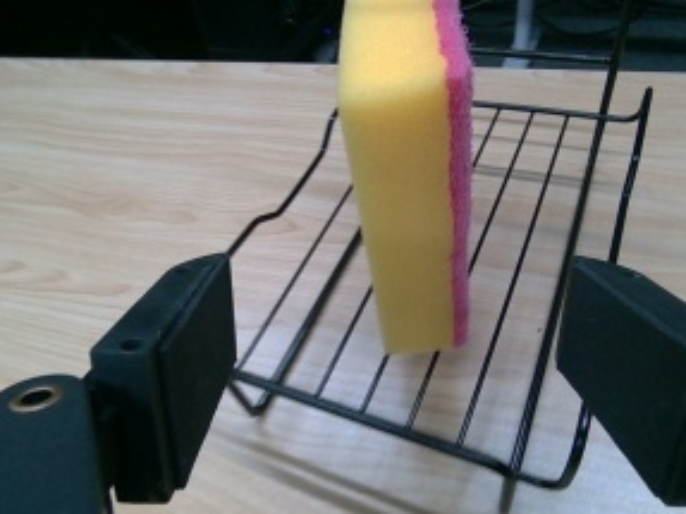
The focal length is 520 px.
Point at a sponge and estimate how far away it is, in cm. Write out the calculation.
Position in the image: (402, 51)
Opposite edges: (352, 169), (469, 169)
Size in pixels = 469 − 352 = 117 px
Real size ≈ 2.9 cm
Distance from the camera = focal length × real size ÷ size in pixels = 520 × 2.9 ÷ 117 = 12.9 cm
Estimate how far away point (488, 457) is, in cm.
15.3
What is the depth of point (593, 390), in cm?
9.2
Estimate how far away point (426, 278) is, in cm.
15.8
